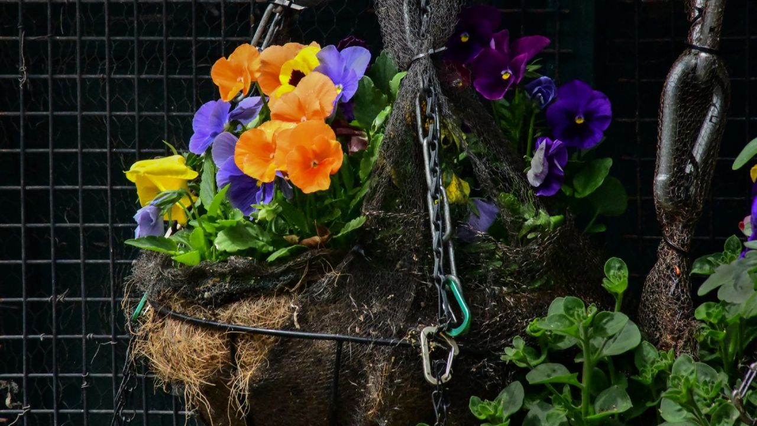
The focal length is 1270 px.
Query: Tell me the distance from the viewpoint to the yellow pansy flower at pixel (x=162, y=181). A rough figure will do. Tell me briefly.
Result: The depth is 106 centimetres.
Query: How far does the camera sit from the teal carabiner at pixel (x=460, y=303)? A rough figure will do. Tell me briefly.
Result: Somewhere near 88 centimetres.
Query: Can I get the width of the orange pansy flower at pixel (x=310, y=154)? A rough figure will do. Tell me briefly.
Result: I'd say 5 centimetres.
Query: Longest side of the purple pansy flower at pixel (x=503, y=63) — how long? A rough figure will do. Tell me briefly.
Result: Estimated 7 centimetres.
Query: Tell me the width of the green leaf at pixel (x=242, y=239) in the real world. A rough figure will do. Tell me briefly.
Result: That'd be about 2 centimetres.
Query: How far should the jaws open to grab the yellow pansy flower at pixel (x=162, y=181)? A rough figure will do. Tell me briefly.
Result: The yellow pansy flower at pixel (x=162, y=181): about 5 centimetres.
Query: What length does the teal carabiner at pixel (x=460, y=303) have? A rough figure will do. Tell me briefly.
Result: Maybe 4 centimetres.
